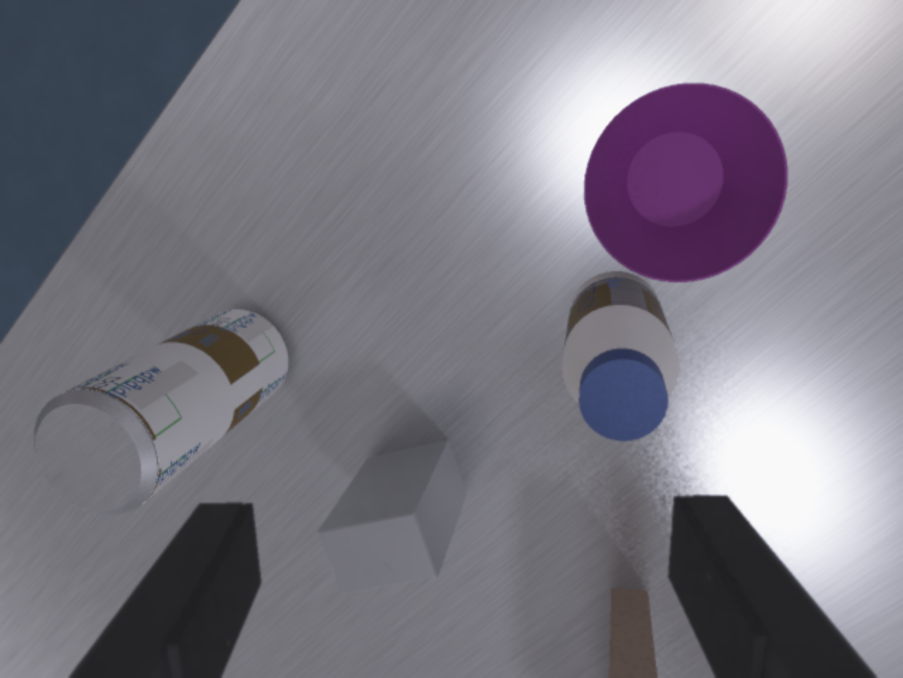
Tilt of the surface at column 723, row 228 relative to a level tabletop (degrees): 60°
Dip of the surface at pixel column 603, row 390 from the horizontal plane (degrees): 0°
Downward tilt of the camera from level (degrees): 70°
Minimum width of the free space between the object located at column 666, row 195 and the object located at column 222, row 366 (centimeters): 17.4 cm
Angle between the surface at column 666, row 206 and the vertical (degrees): 90°
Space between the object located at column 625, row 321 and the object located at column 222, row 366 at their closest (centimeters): 15.2 cm
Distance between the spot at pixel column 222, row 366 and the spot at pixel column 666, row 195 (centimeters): 21.9 cm
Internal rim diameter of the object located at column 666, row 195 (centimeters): 7.9 cm
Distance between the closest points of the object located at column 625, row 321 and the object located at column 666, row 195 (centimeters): 0.7 cm
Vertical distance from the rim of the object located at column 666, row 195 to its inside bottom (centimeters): 3.4 cm
